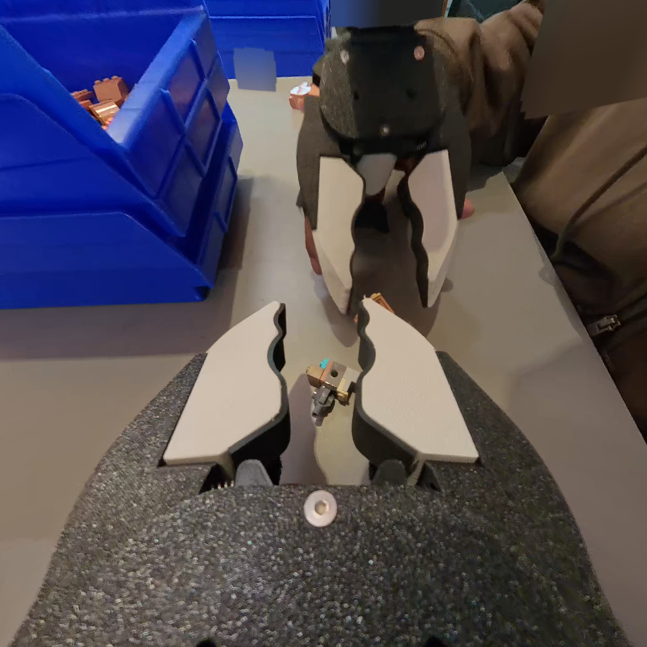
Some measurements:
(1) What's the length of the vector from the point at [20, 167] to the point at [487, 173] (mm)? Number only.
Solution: 389
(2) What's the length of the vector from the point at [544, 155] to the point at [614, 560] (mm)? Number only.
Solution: 310
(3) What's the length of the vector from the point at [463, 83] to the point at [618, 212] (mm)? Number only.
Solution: 181
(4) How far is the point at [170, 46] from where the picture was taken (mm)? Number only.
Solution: 176
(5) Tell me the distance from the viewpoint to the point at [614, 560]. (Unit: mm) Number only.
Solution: 144
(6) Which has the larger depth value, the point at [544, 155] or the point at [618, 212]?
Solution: point at [544, 155]
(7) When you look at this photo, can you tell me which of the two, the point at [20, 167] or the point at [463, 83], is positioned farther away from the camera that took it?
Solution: point at [463, 83]
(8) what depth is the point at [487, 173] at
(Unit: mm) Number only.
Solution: 312
